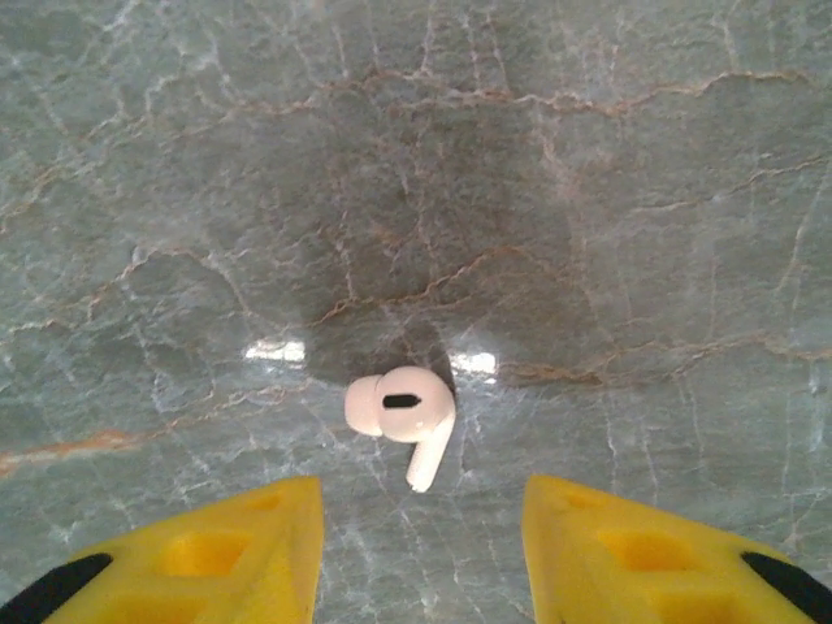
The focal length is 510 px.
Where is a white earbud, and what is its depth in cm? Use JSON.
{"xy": [403, 406], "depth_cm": 10.3}
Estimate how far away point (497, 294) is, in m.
0.103
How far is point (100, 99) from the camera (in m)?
0.092
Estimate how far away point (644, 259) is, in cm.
9.9
